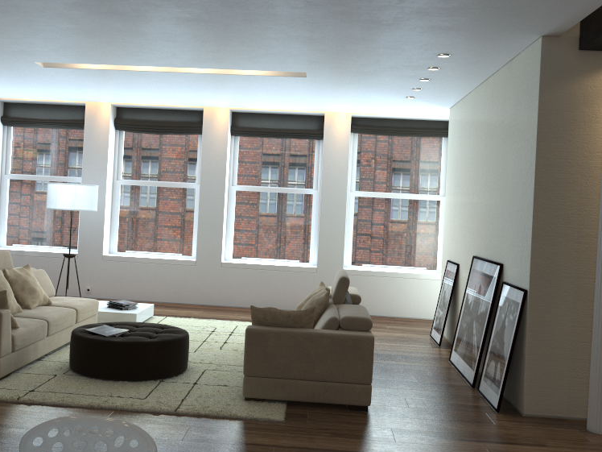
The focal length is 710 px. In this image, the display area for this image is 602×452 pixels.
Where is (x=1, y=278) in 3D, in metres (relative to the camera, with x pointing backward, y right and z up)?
(-6.69, -2.85, -0.50)

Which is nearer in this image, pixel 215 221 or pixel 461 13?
pixel 461 13

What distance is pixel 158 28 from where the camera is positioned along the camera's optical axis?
19.5 ft

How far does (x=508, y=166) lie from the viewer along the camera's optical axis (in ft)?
21.4

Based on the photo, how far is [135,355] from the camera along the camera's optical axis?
19.5 ft

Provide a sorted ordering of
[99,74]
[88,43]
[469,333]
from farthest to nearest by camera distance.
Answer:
[99,74] > [469,333] > [88,43]

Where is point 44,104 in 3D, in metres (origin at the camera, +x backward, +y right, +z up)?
(-11.12, -4.07, 1.93)

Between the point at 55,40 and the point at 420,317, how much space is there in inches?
260

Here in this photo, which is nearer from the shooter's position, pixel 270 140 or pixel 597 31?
pixel 597 31

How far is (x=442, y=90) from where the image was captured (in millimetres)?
8344

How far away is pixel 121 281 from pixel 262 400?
5828 millimetres

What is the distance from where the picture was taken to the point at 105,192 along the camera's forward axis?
10838 mm

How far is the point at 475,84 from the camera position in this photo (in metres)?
7.85

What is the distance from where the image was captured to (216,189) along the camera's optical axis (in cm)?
1079

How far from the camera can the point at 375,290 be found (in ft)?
35.3

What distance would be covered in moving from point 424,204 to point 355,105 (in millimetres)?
2168

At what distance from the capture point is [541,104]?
5696 mm

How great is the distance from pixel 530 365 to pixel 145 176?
7173 millimetres

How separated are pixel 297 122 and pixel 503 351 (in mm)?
5942

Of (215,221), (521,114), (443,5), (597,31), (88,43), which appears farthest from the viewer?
(215,221)

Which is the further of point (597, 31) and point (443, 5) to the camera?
point (597, 31)

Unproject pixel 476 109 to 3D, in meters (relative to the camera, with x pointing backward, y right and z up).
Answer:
(-7.97, 1.94, 1.29)

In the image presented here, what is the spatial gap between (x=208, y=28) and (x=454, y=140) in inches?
172
